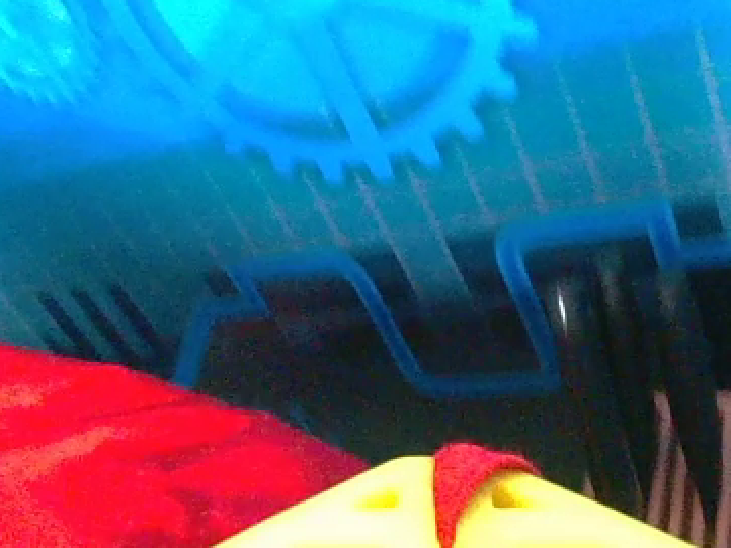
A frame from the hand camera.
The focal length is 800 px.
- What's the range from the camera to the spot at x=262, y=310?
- Around 64.2 centimeters.
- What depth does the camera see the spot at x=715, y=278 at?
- Looks like 46.9 centimeters.
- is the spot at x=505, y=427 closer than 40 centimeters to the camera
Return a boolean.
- False
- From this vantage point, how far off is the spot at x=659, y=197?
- I'd estimate 44.6 centimeters.
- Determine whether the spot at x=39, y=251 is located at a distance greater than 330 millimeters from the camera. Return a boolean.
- True
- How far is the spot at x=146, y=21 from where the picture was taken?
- Around 48.9 centimeters.
